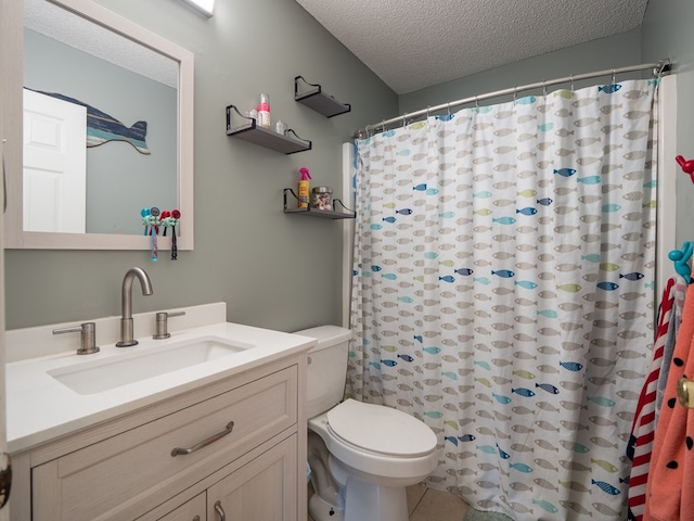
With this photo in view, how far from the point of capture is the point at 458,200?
1751mm

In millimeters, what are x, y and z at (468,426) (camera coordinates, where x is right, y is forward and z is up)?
(621, 1739, -842)

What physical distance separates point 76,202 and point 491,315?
5.56 ft

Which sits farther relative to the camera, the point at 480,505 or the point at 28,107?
the point at 480,505

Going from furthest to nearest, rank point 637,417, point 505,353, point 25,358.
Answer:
point 505,353 > point 637,417 > point 25,358

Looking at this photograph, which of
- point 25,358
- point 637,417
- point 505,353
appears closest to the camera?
point 25,358

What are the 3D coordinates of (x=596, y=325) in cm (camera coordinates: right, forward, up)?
(111, 151, -29)

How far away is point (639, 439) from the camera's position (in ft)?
3.67

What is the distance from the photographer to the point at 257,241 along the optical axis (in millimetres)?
1573

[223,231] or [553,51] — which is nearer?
[223,231]

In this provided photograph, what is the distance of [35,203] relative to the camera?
0.95m

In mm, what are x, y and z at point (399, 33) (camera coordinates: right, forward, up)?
(303, 1967, 1309)

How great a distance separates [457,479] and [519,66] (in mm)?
2525

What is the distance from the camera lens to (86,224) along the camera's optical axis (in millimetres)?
1039

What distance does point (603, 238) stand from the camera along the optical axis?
1.48 metres

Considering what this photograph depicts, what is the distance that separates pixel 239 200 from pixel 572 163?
1464 mm

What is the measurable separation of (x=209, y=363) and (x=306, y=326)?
989 mm

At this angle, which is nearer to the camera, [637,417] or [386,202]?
[637,417]

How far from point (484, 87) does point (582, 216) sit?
4.49 ft

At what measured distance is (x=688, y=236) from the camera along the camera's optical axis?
1140 mm

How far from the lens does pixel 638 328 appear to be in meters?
1.42

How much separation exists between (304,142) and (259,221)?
1.39ft

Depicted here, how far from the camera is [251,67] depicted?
5.01 feet
